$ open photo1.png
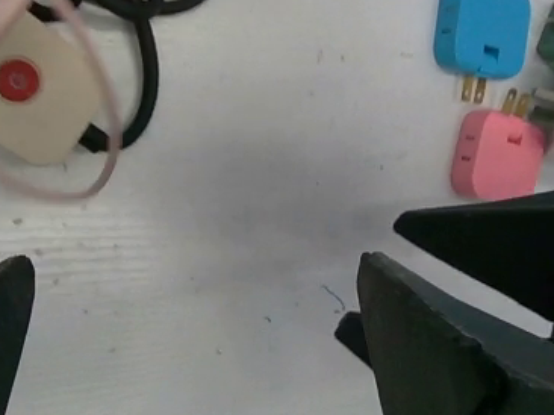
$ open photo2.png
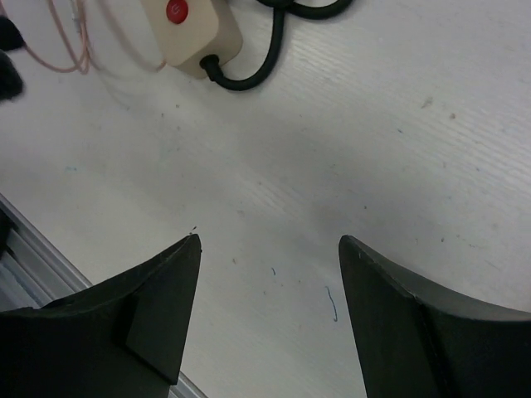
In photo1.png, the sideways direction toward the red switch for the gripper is left.
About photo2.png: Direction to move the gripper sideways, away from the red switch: right.
